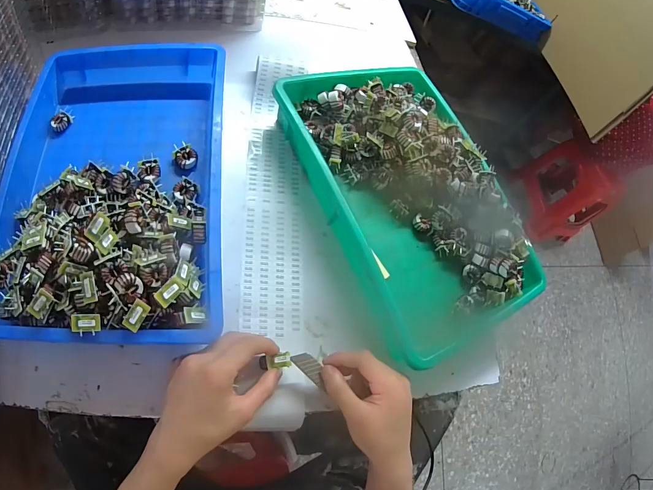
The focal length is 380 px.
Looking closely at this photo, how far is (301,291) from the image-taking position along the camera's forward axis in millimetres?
402

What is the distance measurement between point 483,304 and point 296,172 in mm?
287

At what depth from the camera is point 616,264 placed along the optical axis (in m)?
1.789

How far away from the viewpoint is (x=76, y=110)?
1.299 ft

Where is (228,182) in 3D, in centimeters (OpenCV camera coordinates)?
(-11.4, -7.4, 42.6)

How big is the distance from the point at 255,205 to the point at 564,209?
5.528 feet

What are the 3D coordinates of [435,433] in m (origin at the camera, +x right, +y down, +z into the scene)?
(0.183, 0.303, 0.541)

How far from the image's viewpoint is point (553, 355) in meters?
1.426

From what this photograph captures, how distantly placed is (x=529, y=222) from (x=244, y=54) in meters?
1.569

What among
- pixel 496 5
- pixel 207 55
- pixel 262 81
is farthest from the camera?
pixel 496 5

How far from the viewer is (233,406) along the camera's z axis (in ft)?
0.935

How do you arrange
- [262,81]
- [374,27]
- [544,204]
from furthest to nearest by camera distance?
[544,204]
[374,27]
[262,81]

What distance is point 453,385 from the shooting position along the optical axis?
1.343 feet

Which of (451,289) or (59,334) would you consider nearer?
(59,334)

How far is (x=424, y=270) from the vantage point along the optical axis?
0.456 metres

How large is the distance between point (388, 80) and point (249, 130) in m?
0.217

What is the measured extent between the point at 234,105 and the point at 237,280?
0.241m

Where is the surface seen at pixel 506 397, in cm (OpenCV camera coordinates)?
(71.0, 57.8, 125.9)

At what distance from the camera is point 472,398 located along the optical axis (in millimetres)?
1217

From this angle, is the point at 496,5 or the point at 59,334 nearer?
the point at 59,334

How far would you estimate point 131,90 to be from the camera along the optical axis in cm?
44.0

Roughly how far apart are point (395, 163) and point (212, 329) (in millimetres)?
300

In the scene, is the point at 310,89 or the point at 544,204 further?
the point at 544,204
